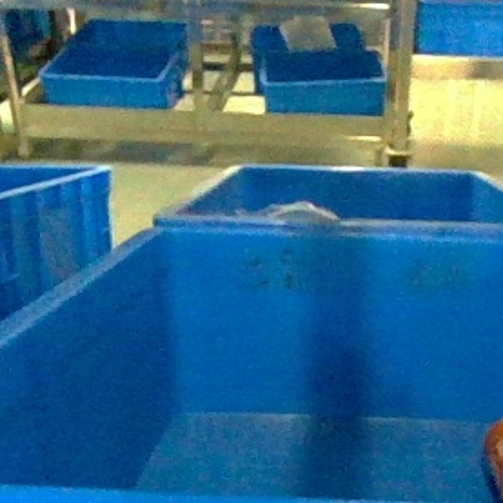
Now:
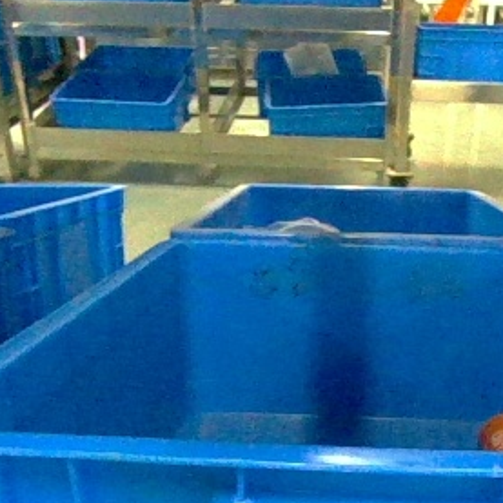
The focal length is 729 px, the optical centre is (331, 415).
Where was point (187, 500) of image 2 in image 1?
out of view
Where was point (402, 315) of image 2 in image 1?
[403, 308]
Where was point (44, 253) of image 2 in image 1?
[22, 240]
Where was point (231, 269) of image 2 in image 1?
[219, 259]
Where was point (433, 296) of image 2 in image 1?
[436, 289]
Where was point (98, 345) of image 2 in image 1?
[66, 351]
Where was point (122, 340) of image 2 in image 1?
[95, 342]
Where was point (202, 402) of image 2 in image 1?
[189, 401]
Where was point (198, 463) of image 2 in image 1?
out of view
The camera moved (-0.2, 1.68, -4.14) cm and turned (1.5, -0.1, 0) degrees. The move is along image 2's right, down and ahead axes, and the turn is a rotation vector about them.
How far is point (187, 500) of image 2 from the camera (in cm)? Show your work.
Match in image 1: out of view, so can't triangulate
Estimated depth: about 22.7 cm
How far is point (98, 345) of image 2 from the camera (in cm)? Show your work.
Match in image 1: (66, 351)
Lens distortion: small
Corrected for the turn = (66, 351) rotated by (-1.5, 0.1, 0) degrees = (68, 370)
Disparity in x = 68 - 98 = -30 px
Pixels from centre = 68 - 331 = -263 px
Depth = (focal length * move right - pixels from centre * move ahead) / disparity = (729 * (-0.2) - (-263) * (-4.14)) / (-30) = (-145.8 - 1088.82) / (-30) = -1234.62 / (-30) = 41.2 cm
